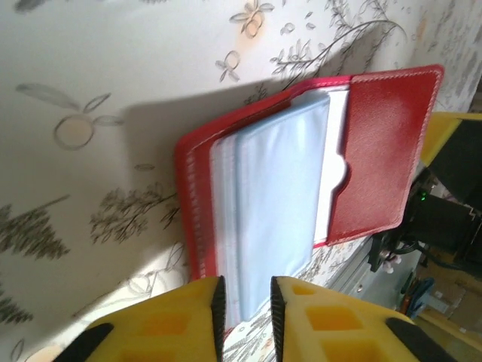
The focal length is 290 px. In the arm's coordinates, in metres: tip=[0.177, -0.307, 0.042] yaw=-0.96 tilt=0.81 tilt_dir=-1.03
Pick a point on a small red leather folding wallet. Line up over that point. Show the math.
Small red leather folding wallet: pixel (390, 103)
Spot straight below the gripper: (205, 257)
Error right in the picture ≈ 0.104 m
Error up in the picture ≈ 0.038 m
Picture right, in the arm's axes = (cos(yaw), sin(yaw)) = (cos(-0.96), sin(-0.96)) = (0.574, -0.819)
Picture up, in the arm's axes = (-sin(yaw), cos(yaw)) = (0.819, 0.574)
Move = error right · picture right + error up · picture up = 0.104 · (0.574, -0.819) + 0.038 · (0.819, 0.574) = (0.091, -0.063) m
Target = tip + move = (0.177, -0.307) + (0.091, -0.063) = (0.268, -0.370) m
Distance to move = √(0.091² + (-0.063)²) = 0.111 m
Lined up before moving (within 0.02 m)? 0.111 ≥ 0.02, so no
